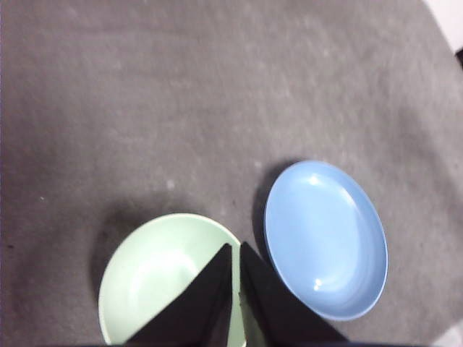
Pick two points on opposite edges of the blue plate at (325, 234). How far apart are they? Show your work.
Physical size ≈ 19.8 cm
Edges: (283, 171), (369, 309)
Size in pixels = √((369 - 283)² + (309 - 171)²) = 163 px
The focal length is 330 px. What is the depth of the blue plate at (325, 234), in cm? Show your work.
Depth = focal length · physical size / size in pixels = 330 · 19.8 / 163 = 40.1 cm
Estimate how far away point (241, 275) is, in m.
0.11
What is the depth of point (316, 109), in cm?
53.7
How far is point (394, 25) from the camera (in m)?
0.80
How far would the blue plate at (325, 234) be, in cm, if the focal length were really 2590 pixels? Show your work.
Depth = focal length · physical size / size in pixels = 2590 · 19.8 / 163 = 314.6 cm
